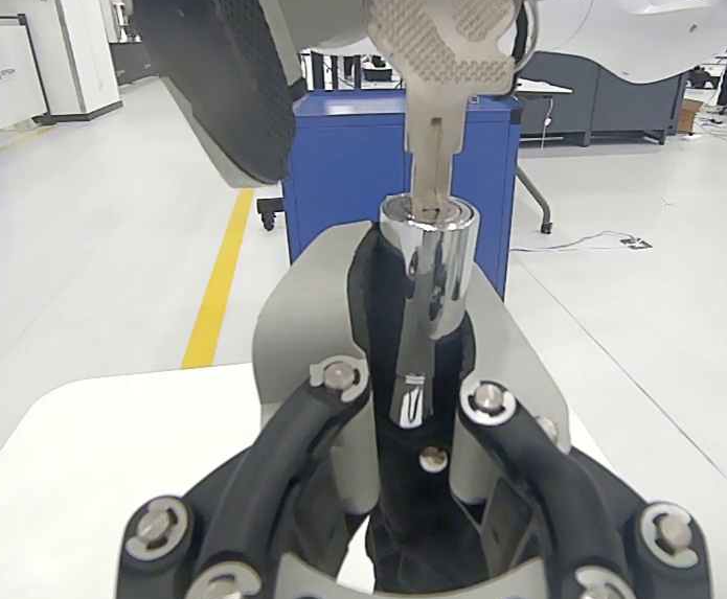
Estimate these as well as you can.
Find the distance between the lock at column 426, row 297 and the camera.
[A] 0.05 meters [B] 0.11 meters
Answer: [B] 0.11 meters
In this picture, how far from the camera is the point at column 236, row 238?
[A] 4.40 meters [B] 2.57 meters [C] 7.55 meters [D] 12.93 meters
Answer: [B] 2.57 meters
Depth ordering question: the point at column 192, row 351 in front of the point at column 145, row 227 relative to the camera?
[A] Yes [B] No
Answer: [A] Yes
Need depth of the point at column 567, row 154 from the camera.
[A] 3.83 meters [B] 1.91 meters
Answer: [A] 3.83 meters
Tell me the distance from the viewpoint to the point at column 628, row 353.
[A] 1.61 meters [B] 3.77 meters [C] 1.05 meters [D] 2.46 meters
Answer: [A] 1.61 meters
I'm trying to tell which is farther from the camera, the point at column 36, row 373 or the point at column 278, row 336.
[A] the point at column 278, row 336 [B] the point at column 36, row 373
Answer: [B] the point at column 36, row 373
